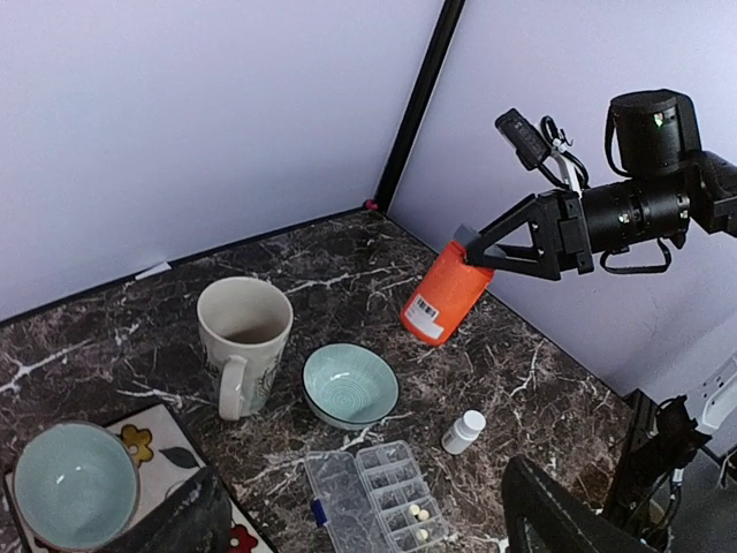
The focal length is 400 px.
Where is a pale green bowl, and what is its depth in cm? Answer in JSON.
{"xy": [351, 386], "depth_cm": 47.0}
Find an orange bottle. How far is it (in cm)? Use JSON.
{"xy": [451, 287], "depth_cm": 34.4}
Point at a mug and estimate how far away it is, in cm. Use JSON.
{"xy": [244, 313], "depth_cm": 40.4}
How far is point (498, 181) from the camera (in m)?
0.76
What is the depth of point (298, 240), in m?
0.71
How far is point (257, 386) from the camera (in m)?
0.38
